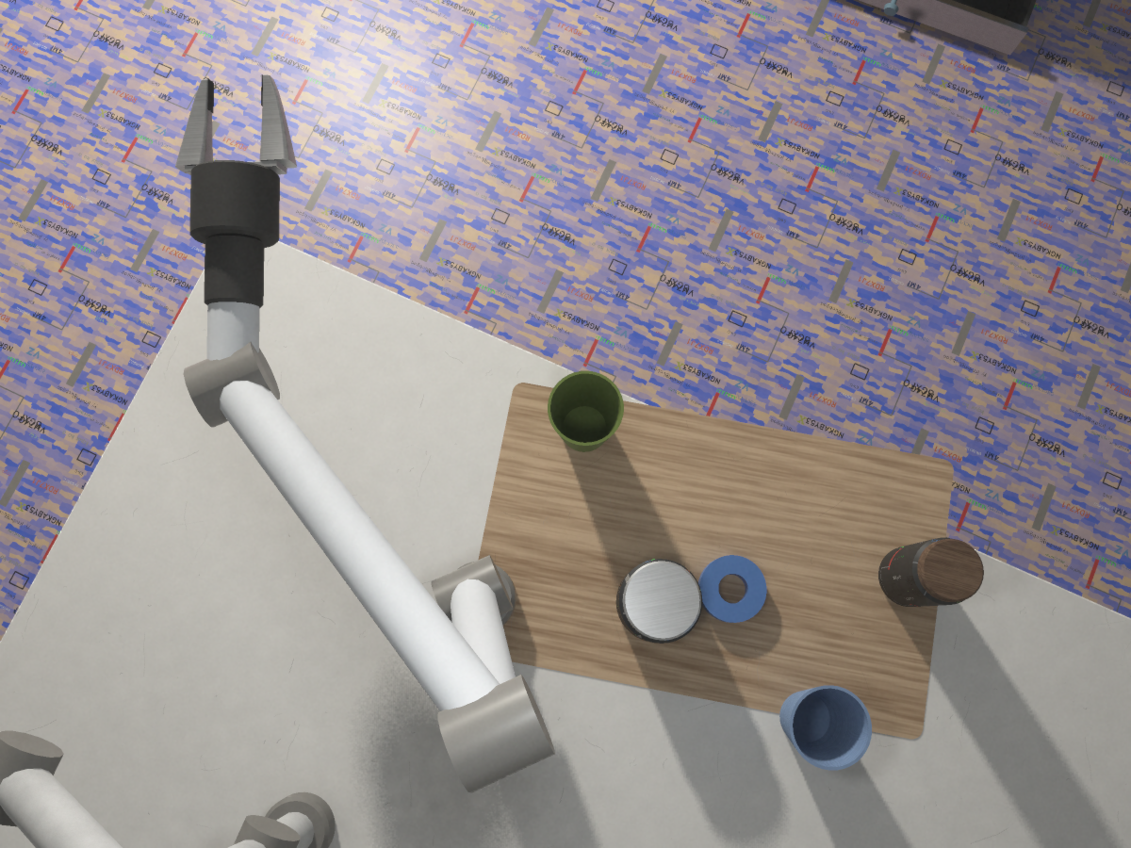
Operator: Which is the more faraway one, pixel (299, 53) or pixel (464, 568)?
Robot: pixel (299, 53)
Operator: Estimate how far from the lens the cup at (827, 725) is. Give it in millimeters. Just the number.
Robot: 1109
Operator: Looking at this photo, is pixel (439, 750) farther from the camera than pixel (270, 384)?
Robot: yes
Operator: Quick check: how far is the jar at (659, 601) from pixel (270, 384) in millimeters? Just the number.
Robot: 431
Operator: If you measured straight from pixel (299, 53) to the cup at (827, 725) with a ruler, what would you get in millimeters? Just the number.
Robot: 1622
Operator: Where along the depth axis is the jar at (659, 601), counting from the camera in millimeters? Just the number.
Robot: 1043
